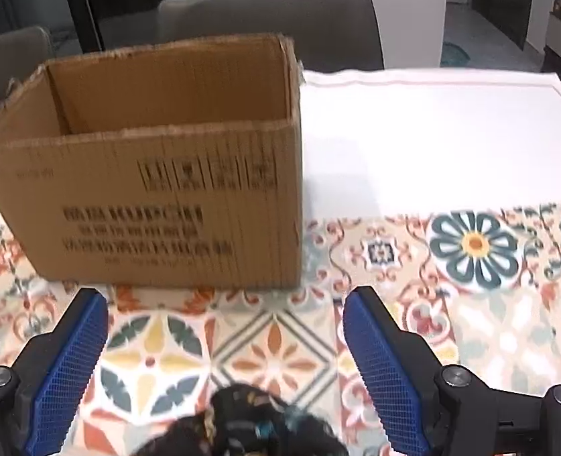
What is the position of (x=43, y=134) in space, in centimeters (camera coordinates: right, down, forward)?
(-21.5, -8.3, 32.6)

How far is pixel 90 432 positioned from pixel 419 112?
49.3 cm

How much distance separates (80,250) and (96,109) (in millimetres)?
150

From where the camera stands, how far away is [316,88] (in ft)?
1.801

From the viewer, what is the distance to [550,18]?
1.846 metres

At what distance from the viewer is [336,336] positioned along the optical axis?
0.297m

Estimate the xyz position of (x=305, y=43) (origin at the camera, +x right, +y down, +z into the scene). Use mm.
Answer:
(46, -288, 605)

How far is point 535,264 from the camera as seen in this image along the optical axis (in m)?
0.325

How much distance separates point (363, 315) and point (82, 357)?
73 mm

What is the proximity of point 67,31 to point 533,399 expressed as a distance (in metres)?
1.770

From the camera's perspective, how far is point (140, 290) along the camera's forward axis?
0.330m

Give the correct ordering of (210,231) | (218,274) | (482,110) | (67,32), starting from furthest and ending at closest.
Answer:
(67,32) > (482,110) > (218,274) > (210,231)

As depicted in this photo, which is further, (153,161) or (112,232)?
(112,232)

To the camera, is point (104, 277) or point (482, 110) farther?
point (482, 110)

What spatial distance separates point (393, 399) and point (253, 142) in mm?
164

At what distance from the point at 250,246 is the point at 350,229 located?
12.1 cm

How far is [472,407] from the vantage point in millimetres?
71

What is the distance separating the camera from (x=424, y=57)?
4.531ft

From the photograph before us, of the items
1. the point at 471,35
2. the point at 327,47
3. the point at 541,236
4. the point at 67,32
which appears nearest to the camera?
the point at 541,236

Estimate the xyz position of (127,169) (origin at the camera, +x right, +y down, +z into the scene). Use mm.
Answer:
(-91, -34, 233)

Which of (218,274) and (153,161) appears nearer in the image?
(153,161)

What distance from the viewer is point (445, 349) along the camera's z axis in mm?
282

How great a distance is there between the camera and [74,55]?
1426 millimetres
